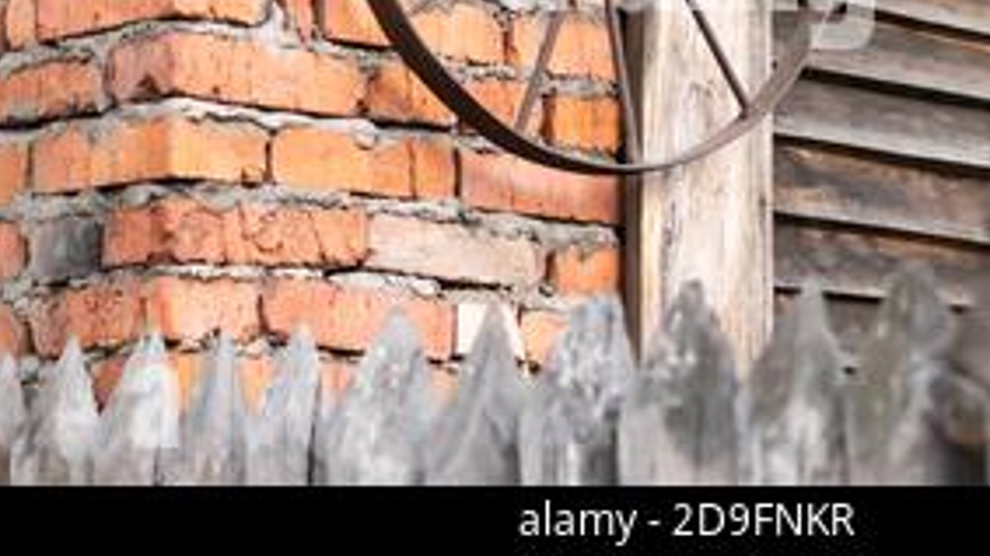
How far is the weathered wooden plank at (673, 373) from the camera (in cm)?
415.6
